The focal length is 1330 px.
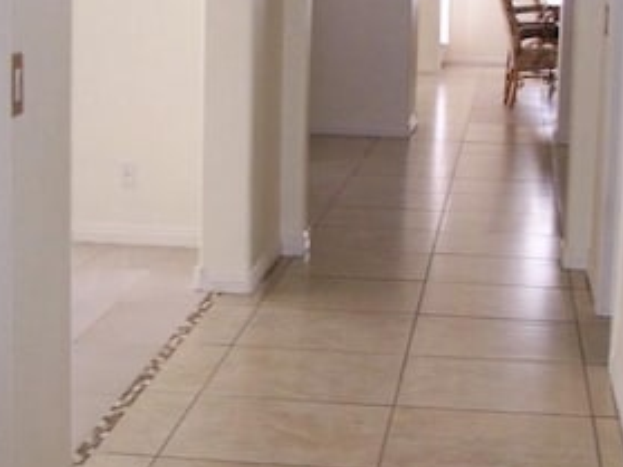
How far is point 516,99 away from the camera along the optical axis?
12.1m

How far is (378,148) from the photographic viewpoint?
8.94 metres

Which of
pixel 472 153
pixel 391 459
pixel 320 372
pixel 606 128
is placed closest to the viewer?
pixel 391 459

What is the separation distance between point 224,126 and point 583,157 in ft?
5.21

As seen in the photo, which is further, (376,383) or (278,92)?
(278,92)

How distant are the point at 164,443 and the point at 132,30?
267cm

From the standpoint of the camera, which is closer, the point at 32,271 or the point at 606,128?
the point at 32,271

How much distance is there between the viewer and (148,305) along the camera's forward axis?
5.06 meters

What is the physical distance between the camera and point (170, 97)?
233 inches

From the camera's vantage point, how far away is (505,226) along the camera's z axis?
6515 millimetres

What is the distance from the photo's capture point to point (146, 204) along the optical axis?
6010 mm

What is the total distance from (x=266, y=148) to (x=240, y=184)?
359 millimetres

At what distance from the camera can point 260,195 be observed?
210 inches

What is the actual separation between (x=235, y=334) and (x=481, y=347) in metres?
0.85

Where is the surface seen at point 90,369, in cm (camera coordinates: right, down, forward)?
(-70, 43, 432)

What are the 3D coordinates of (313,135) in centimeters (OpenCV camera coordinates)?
(2, -70, 949)

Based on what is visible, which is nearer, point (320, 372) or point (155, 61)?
point (320, 372)

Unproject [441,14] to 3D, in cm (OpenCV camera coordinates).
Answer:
(140, -237, 1428)

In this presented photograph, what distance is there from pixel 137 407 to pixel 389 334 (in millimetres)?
1081

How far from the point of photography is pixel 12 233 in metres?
2.42

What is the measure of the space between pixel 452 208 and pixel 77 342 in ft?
9.22

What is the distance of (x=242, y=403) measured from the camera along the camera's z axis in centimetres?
399

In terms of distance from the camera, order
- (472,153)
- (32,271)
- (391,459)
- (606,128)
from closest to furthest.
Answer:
(32,271) < (391,459) < (606,128) < (472,153)
